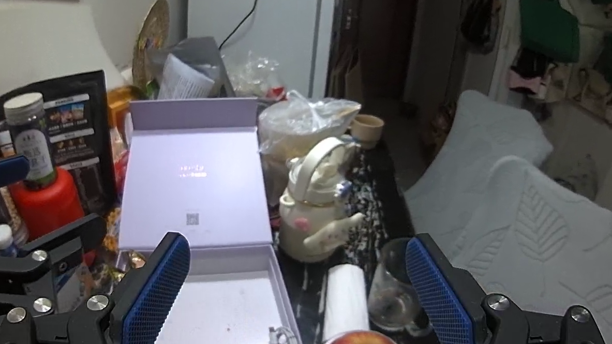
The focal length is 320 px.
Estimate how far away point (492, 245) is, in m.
0.433
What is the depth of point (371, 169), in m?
0.766
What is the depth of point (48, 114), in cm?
37.3
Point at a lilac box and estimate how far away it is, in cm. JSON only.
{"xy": [194, 170], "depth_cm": 47.8}
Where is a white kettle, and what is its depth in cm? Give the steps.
Pixel: (317, 224)
Edges: (280, 200), (347, 200)
Size in pixels = 347 - 280 = 67 px
Actual size ~ 9.5 cm
Depth = focal length * actual size / size in pixels = 320 * 9.5 / 67 = 45.4 cm
